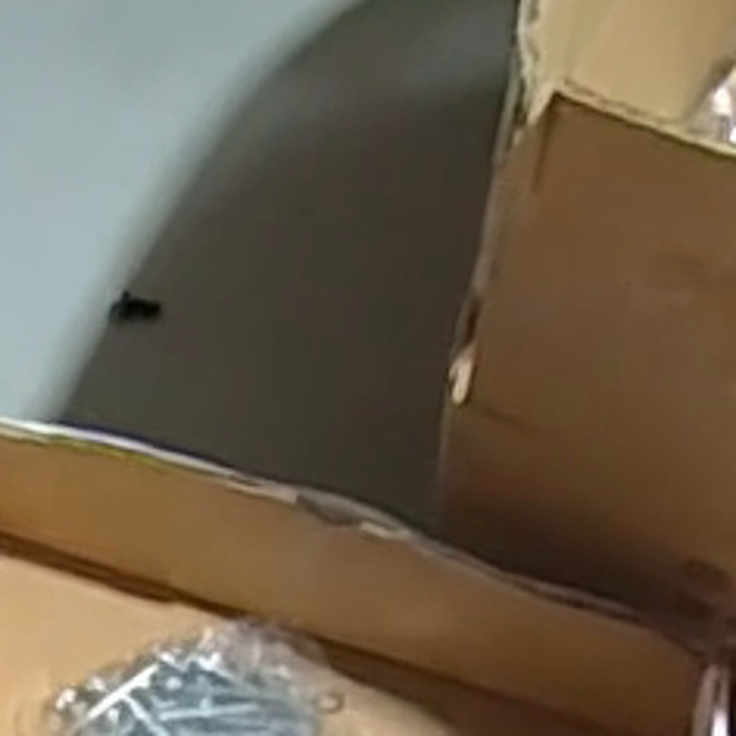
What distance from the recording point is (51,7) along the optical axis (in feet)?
2.537

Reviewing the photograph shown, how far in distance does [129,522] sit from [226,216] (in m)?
0.176

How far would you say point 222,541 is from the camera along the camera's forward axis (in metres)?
0.541

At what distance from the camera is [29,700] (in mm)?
563

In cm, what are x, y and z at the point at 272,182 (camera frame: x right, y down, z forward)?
(-3.5, -6.8, 69.5)

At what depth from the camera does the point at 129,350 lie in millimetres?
676

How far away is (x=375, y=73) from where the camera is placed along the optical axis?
0.710 m

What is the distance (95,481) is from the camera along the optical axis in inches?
21.24

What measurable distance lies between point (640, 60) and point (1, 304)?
24.8 centimetres

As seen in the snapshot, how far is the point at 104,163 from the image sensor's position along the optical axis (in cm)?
73.6

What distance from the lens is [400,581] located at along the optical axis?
526mm

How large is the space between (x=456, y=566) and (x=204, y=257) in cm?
20.7

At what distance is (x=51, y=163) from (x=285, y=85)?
99 mm

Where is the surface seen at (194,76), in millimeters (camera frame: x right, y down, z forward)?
(-70, -117, 759)

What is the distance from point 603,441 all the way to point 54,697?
18.3 centimetres

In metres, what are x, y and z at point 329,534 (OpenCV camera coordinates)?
(-0.011, 0.047, 0.525)

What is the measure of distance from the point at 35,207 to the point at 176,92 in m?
0.077

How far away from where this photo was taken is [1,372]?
2.244 ft
